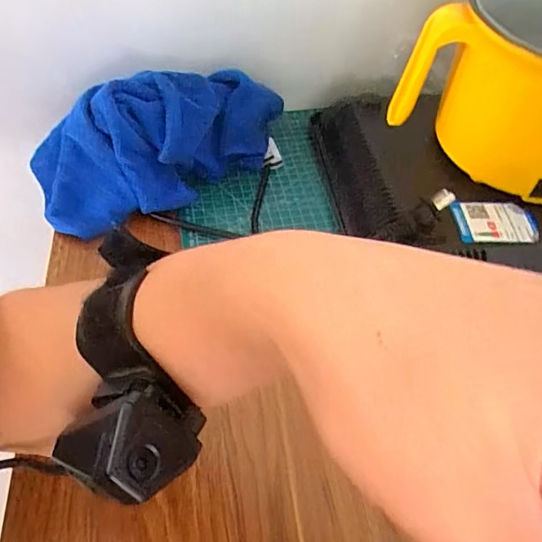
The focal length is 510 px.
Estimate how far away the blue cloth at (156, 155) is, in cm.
46.5
